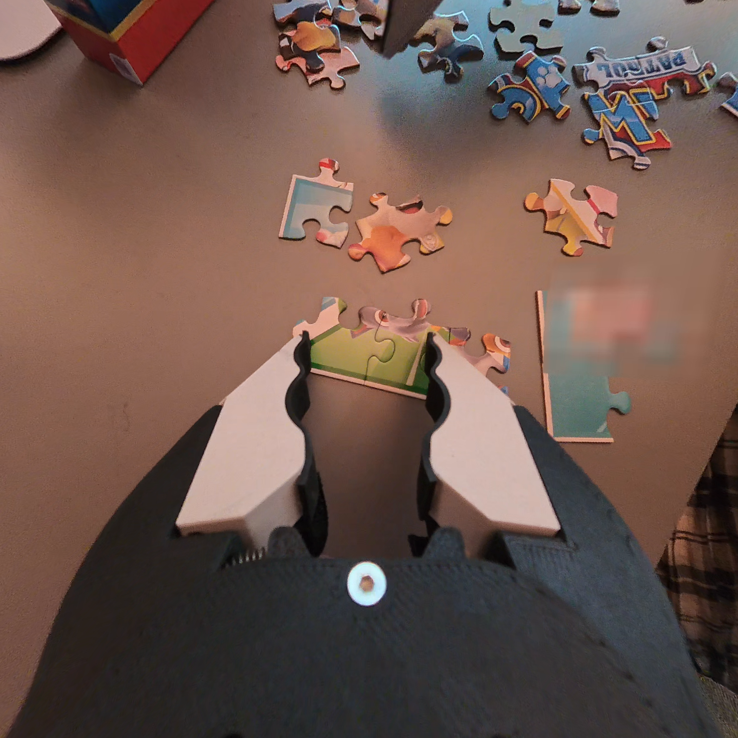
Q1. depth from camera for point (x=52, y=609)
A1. 13.1 cm.

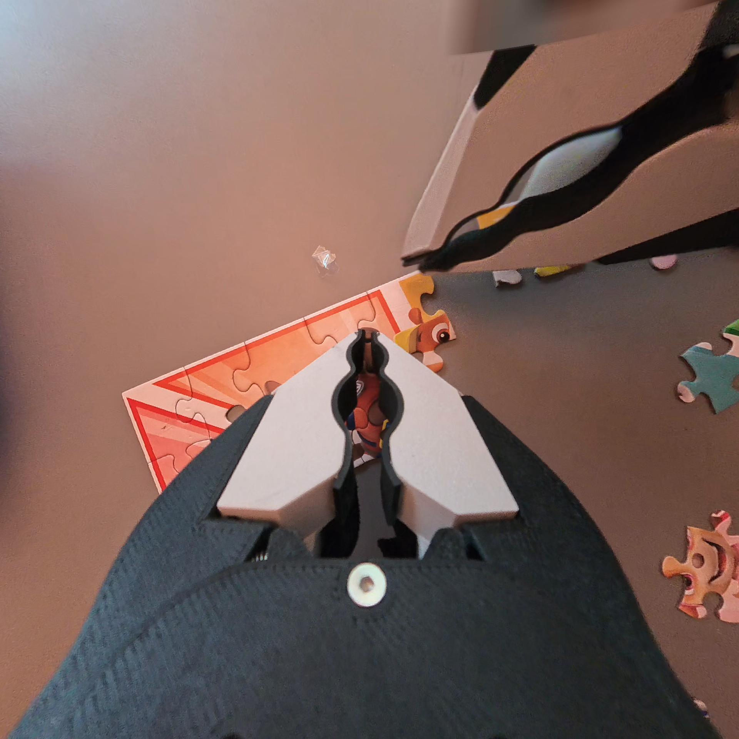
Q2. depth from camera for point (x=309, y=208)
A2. 15.8 cm.

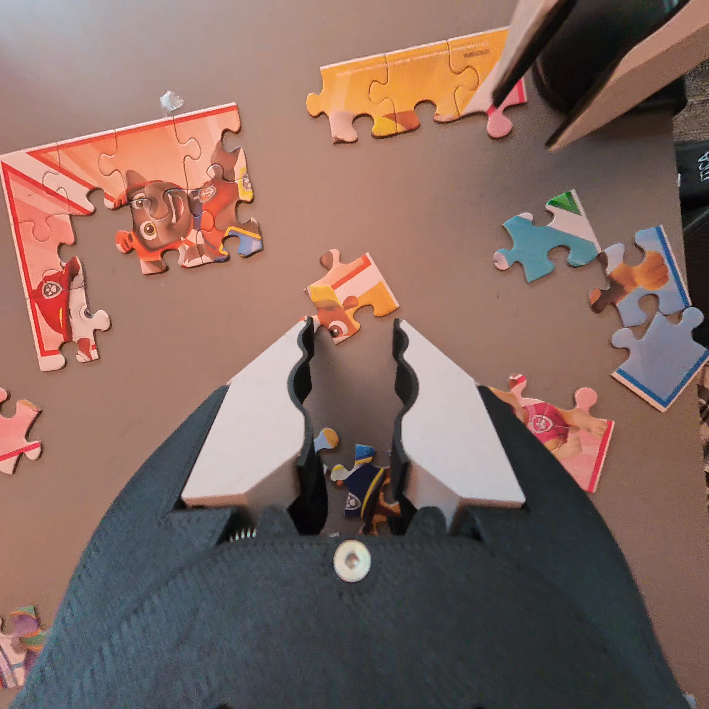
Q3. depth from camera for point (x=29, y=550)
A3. 16.4 cm.

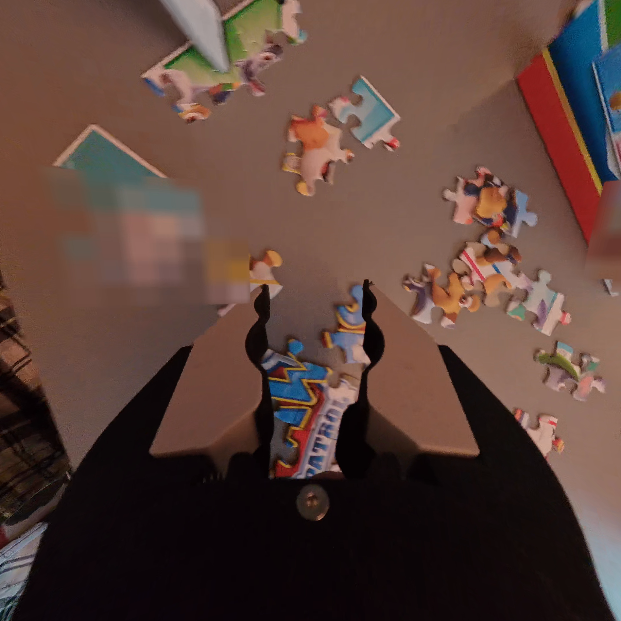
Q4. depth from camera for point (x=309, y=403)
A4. 17.3 cm.

